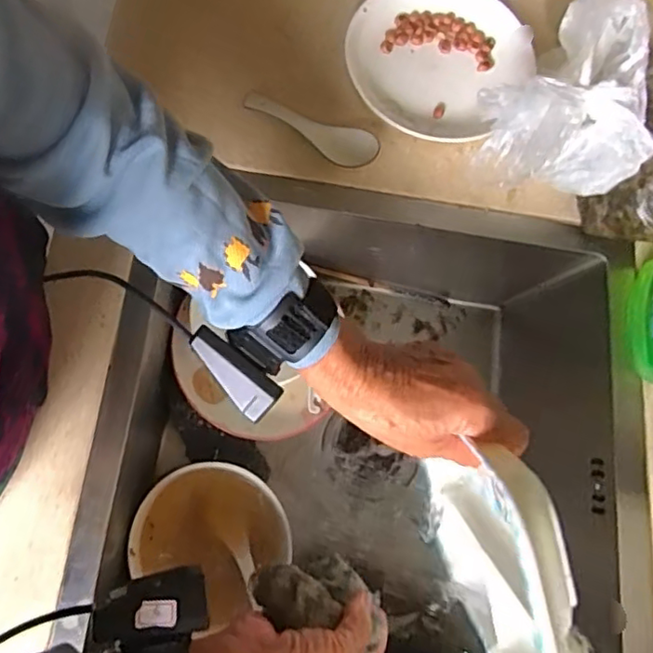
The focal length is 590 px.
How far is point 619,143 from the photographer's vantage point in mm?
490

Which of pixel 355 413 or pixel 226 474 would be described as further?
pixel 226 474

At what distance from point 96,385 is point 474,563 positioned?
1.155 feet

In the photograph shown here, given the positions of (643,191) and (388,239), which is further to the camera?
(388,239)

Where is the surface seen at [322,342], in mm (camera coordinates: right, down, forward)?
(-6, 7, 375)

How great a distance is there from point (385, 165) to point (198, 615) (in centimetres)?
39.1

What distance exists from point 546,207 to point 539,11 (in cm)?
20.7

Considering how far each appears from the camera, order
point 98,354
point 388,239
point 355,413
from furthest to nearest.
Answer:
1. point 388,239
2. point 98,354
3. point 355,413

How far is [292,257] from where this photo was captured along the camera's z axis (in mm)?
364

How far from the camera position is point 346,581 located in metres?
0.479

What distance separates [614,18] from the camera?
0.477 meters

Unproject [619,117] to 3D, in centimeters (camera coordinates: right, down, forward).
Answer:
(22.5, -16.7, 47.9)

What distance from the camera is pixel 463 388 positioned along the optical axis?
401 millimetres

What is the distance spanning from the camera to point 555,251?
22.69 inches

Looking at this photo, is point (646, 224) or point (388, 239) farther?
point (388, 239)

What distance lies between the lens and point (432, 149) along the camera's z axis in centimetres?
56.4

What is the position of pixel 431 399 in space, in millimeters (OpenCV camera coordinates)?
(62, 42, 398)

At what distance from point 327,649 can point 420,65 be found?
0.494 metres

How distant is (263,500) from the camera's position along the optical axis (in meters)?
0.651

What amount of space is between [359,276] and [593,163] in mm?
289

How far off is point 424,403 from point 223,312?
0.139m

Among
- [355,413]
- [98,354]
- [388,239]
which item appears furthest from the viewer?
[388,239]

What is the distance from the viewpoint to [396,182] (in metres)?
0.552
